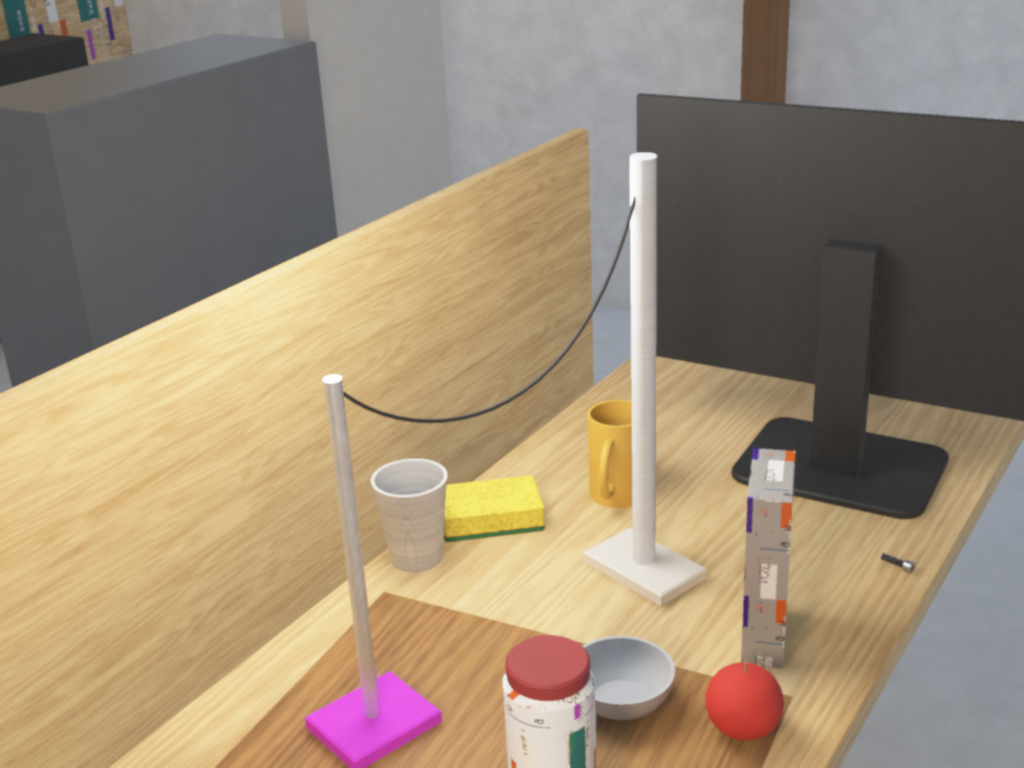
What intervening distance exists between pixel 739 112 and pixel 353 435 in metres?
0.59

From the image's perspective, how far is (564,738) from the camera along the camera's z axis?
91.4 cm

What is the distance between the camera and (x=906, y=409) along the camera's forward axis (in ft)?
5.20

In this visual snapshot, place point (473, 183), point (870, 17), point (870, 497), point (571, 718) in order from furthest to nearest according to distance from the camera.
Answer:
point (870, 17)
point (473, 183)
point (870, 497)
point (571, 718)

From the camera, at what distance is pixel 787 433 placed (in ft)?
4.99

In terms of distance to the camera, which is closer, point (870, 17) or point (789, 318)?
point (789, 318)

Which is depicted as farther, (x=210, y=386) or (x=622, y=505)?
(x=622, y=505)

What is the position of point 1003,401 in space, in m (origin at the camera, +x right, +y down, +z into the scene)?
(0.522, 0.019, 1.325)

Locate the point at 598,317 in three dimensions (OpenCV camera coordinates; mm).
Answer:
(256, -196, 3687)

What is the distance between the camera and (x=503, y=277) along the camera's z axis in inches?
68.33

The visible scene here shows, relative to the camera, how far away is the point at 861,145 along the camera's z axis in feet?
4.23

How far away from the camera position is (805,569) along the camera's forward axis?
4.188ft

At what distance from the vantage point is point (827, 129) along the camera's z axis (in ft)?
4.27

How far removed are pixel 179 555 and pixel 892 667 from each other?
28.40 inches

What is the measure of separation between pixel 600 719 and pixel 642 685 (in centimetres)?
5.5

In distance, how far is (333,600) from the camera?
1267 millimetres

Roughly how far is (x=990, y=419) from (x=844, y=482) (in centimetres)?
26.8
